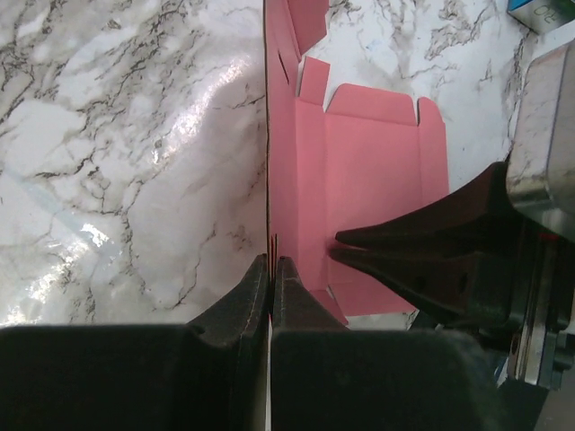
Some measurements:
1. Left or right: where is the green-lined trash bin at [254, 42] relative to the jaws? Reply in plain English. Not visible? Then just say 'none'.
none
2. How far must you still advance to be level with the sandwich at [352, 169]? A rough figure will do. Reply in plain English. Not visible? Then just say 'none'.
none
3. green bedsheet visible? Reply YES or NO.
NO
